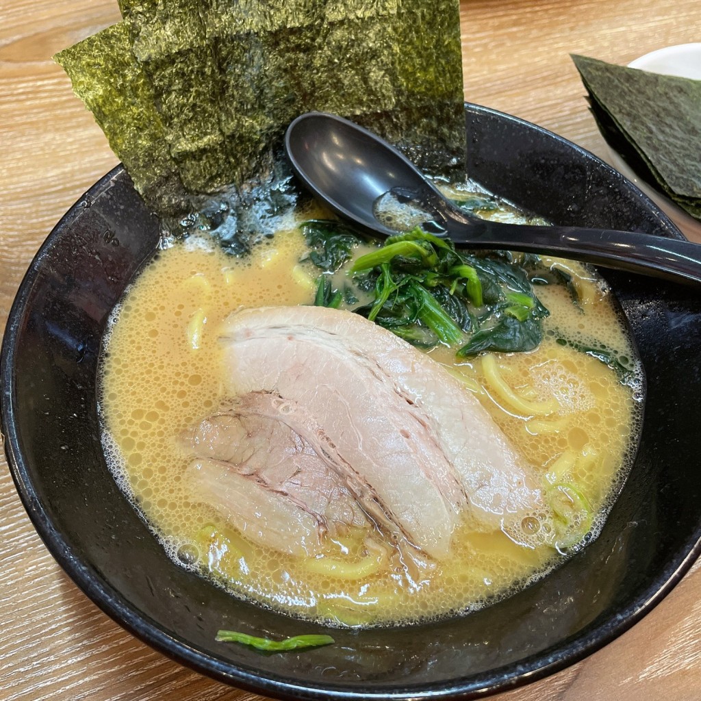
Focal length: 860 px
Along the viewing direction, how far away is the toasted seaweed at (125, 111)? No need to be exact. ~28 centimetres.
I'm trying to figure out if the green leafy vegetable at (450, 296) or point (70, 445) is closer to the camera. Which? Point (70, 445).
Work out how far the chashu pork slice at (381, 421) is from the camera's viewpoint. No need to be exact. ~25 centimetres.
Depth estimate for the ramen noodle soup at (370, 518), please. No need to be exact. ~25 centimetres.
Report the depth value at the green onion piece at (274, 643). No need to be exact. ~22 centimetres.
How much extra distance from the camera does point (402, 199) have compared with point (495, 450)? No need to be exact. ~7 centimetres.
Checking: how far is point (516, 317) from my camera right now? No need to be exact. ~29 centimetres.
